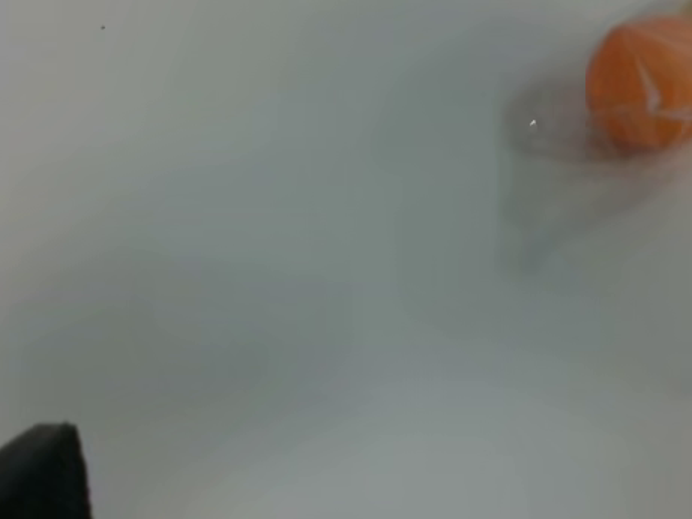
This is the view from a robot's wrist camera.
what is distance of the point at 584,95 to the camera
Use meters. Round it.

about 0.51 m

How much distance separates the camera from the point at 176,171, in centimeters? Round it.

about 49 cm

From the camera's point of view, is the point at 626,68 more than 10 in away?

yep

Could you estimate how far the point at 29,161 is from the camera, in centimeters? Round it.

about 50 cm

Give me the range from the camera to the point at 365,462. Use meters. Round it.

about 0.36 m

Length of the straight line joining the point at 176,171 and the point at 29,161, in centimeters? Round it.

about 8 cm

